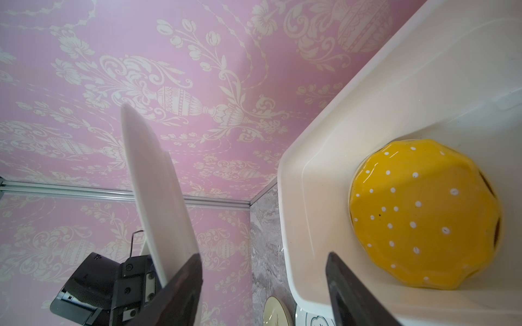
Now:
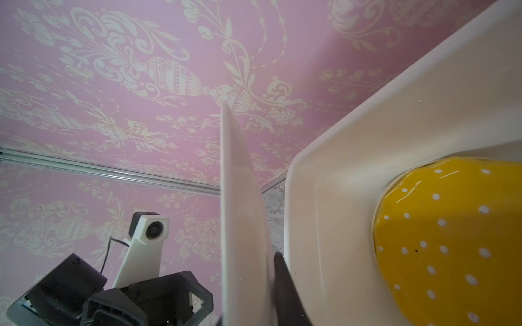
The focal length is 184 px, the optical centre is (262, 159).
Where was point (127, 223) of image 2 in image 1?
[130, 241]
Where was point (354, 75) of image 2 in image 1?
[322, 89]
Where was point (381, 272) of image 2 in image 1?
[358, 238]
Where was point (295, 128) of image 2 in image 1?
[281, 135]
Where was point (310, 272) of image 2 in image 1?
[302, 241]
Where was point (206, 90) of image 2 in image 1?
[205, 110]
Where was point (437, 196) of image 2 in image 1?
[388, 172]
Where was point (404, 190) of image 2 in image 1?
[367, 171]
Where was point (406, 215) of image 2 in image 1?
[371, 190]
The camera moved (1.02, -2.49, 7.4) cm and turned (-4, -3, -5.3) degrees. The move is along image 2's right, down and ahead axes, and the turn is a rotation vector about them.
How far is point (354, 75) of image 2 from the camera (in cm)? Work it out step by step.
In image 1: (322, 89)
Lens distortion: small, but non-square pixels can throw off triangulation
Depth ≈ 32.1 cm
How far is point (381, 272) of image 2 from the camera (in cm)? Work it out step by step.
In image 1: (358, 238)
Lens distortion: small, but non-square pixels can throw off triangulation
Depth ≈ 26.8 cm
